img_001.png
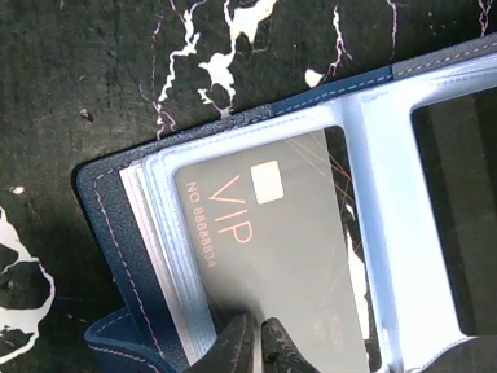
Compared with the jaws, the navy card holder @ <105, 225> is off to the left.
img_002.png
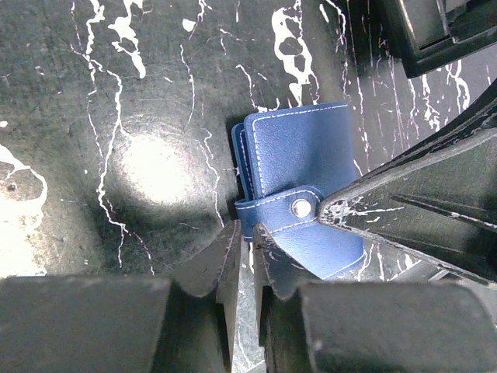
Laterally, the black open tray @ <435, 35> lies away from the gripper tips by 11.2 cm right.
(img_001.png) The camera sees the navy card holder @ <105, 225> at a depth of 13.3 cm.
